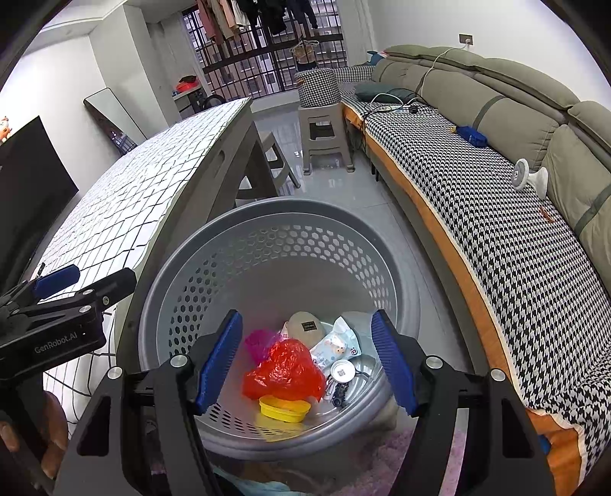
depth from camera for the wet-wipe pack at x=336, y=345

36.4 cm

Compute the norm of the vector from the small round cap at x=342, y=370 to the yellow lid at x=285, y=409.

11.9 cm

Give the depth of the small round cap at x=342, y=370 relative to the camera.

34.8 cm

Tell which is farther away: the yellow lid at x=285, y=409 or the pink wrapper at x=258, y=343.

The pink wrapper

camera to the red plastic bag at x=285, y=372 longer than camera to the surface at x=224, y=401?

Yes

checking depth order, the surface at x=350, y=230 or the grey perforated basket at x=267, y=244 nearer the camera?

The surface at x=350, y=230

